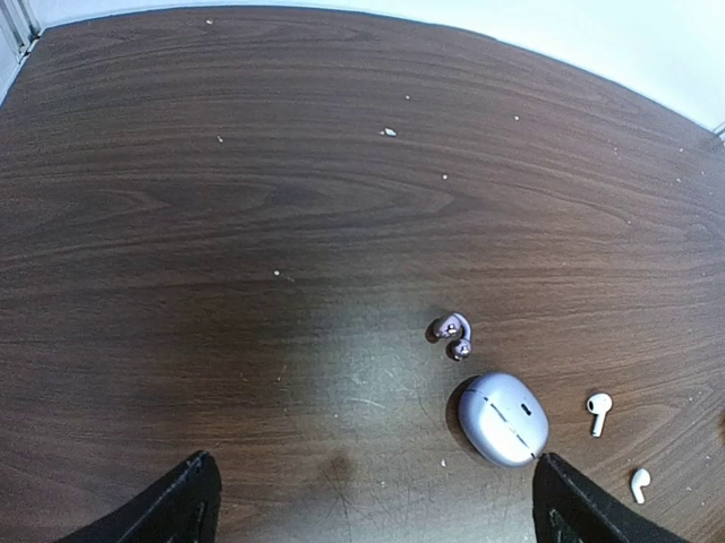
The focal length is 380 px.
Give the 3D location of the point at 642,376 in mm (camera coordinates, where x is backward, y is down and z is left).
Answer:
(-267, 80, -235)

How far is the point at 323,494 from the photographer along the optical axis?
19.0 cm

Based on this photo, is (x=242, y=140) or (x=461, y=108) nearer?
(x=242, y=140)

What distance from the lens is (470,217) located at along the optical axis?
0.270 metres

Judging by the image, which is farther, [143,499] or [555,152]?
[555,152]

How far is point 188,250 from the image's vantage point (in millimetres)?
216

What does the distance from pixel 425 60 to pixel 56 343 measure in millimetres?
380

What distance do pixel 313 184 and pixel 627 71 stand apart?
527 mm

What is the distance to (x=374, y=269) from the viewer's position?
24.0cm

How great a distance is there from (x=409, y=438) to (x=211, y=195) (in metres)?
0.197

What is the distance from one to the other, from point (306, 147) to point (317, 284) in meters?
0.103

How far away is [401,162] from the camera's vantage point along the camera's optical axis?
272mm

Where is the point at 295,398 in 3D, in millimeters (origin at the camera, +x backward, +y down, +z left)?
(-204, 64, 43)

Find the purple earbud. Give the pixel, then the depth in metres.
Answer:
(454, 332), 0.227 metres

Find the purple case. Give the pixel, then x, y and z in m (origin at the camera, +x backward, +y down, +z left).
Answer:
(504, 419), at (-0.199, 0.077, -0.075)

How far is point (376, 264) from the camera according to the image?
24.1 cm

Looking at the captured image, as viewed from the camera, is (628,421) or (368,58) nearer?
(628,421)

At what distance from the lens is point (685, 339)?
0.297 m

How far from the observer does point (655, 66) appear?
0.407 meters
